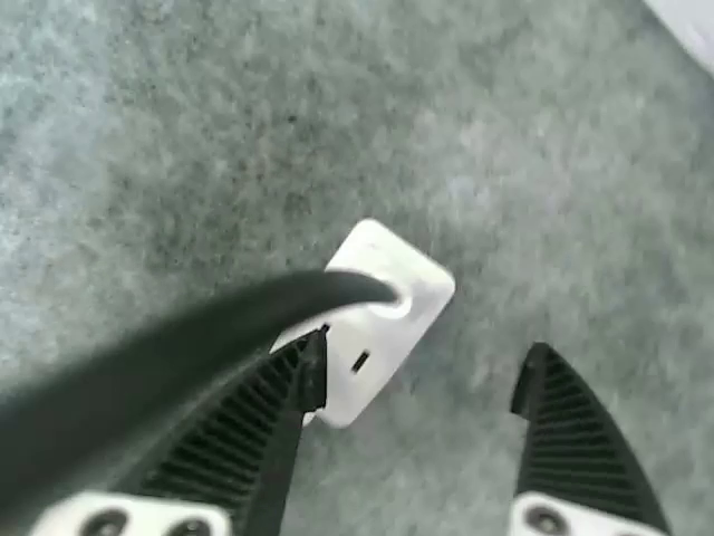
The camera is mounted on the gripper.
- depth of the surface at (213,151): 14.3 centimetres
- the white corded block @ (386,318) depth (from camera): 14.1 centimetres
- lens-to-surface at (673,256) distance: 13.9 centimetres
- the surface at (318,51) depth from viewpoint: 13.9 centimetres
